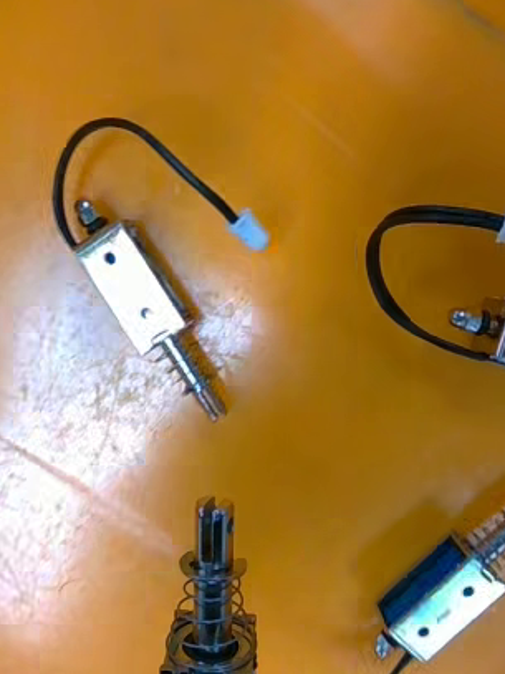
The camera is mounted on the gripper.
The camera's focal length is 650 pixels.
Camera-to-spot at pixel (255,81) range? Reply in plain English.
The spot at pixel (255,81) sits about 16.2 centimeters away.
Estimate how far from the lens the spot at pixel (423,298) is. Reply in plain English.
16.6 centimeters or so.
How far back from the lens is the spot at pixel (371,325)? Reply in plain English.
Close to 16.7 centimeters.
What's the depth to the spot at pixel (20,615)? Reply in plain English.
Around 17.3 centimeters.
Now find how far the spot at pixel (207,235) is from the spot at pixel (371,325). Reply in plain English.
4.7 centimeters
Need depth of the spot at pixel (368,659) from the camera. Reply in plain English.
Maybe 17.5 centimeters.
